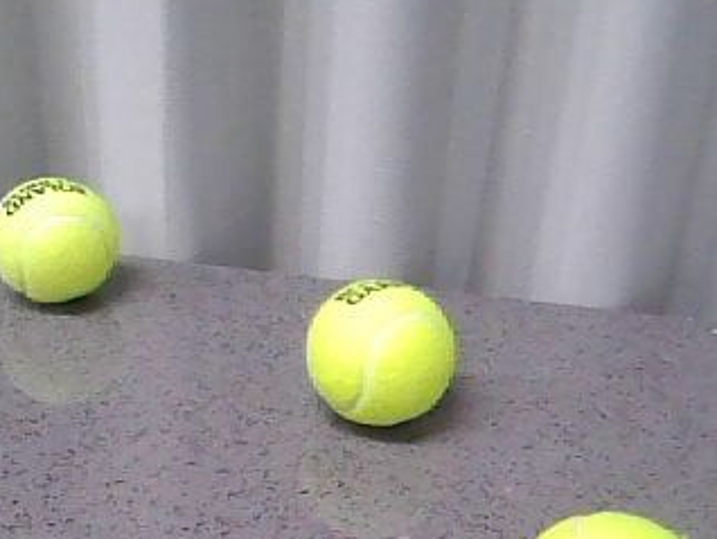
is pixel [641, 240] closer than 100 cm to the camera yes
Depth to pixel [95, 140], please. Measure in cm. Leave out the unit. 66.0
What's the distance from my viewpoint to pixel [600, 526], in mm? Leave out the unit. 352
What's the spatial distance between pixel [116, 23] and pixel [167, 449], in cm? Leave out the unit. 26.2
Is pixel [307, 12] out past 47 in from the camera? no
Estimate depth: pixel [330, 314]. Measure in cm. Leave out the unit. 49.4
